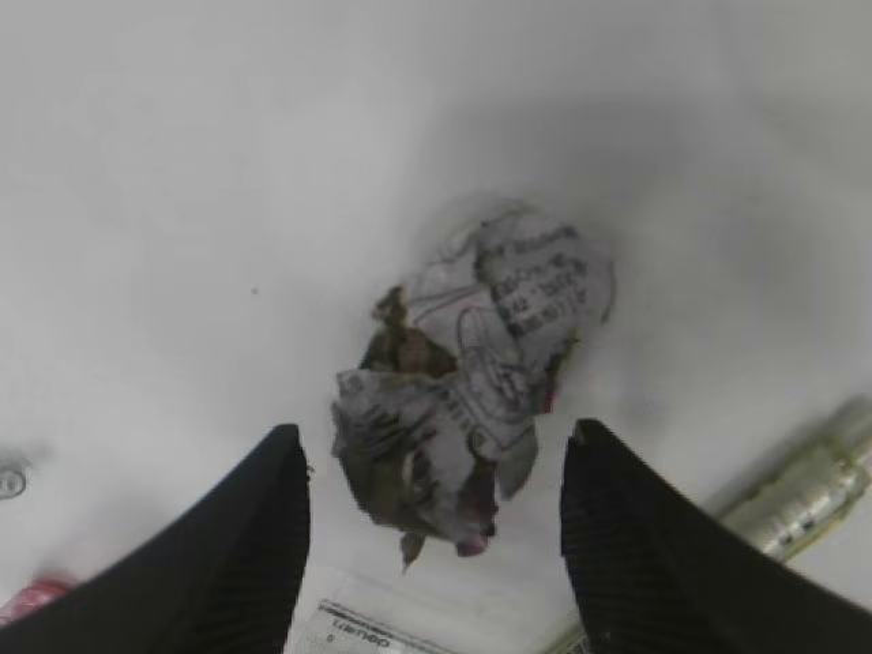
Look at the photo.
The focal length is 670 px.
1. Planning a pinch grasp on the crumpled paper wad at pixel column 463, row 388: how wide is it?
Roughly 0.034 m.
2. Looking at this picture, how long is the crumpled paper wad at pixel column 463, row 388?
Roughly 0.059 m.
3. Can you tell how far the crumpled paper wad at pixel column 463, row 388 is from the camera?
Roughly 0.110 m.
